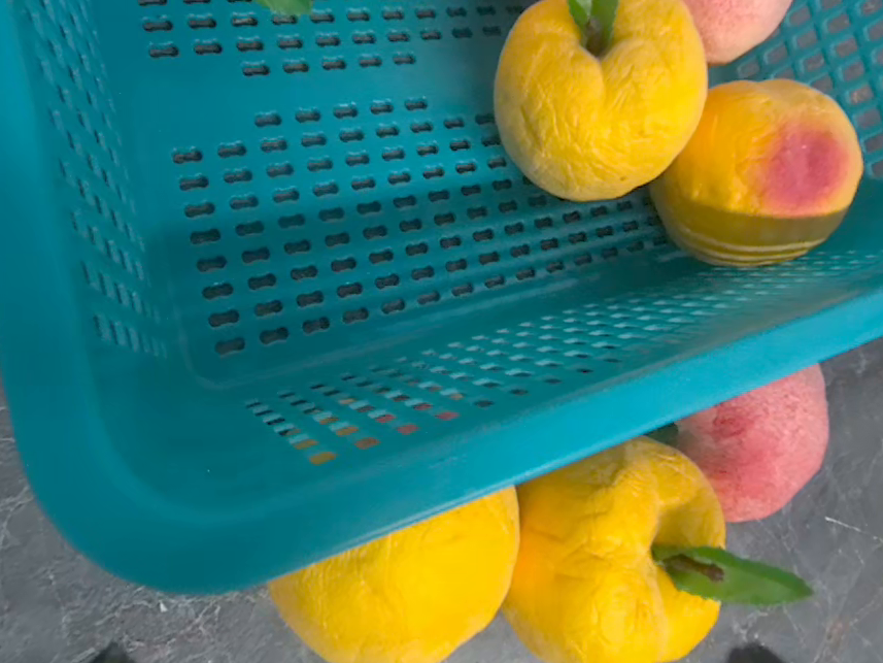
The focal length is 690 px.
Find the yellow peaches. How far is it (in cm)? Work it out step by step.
Position in the image: (400, 601)
Edge pixels: (305, 644), (518, 558)
Span in pixels = √((518 − 305)² + (644 − 558)²) = 230 px
True span ≈ 6.2 cm
Depth = focal length × true span ÷ span in pixels = 690 × 6.2 ÷ 230 = 18.6 cm
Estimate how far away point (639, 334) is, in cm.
21.1
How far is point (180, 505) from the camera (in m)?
0.125
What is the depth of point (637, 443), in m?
0.225
